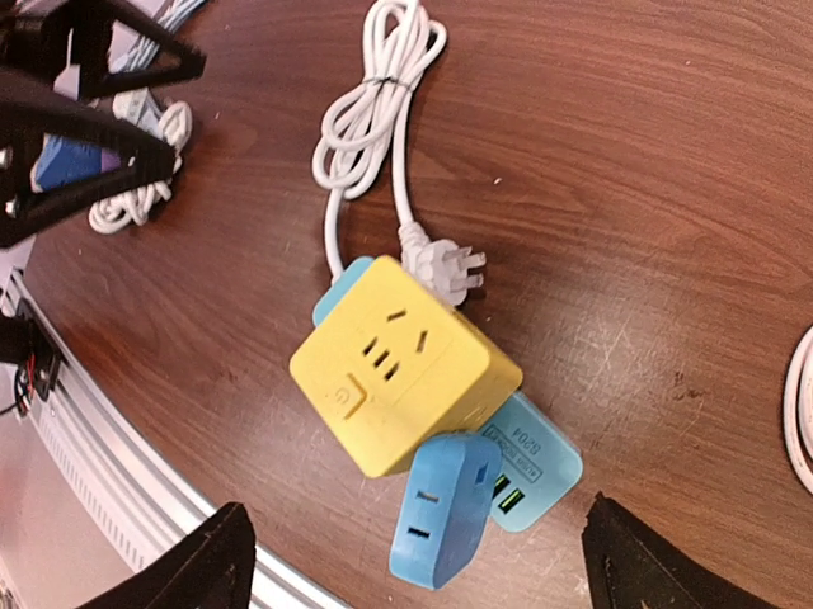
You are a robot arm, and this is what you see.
Move the jaws to point at the yellow cube socket: how far each way? Answer in a sentence.
The offset is 0.7 centimetres to the left and 0.9 centimetres up.
if the hand moves 10 centimetres straight ahead, does it still fall short of the yellow cube socket
No.
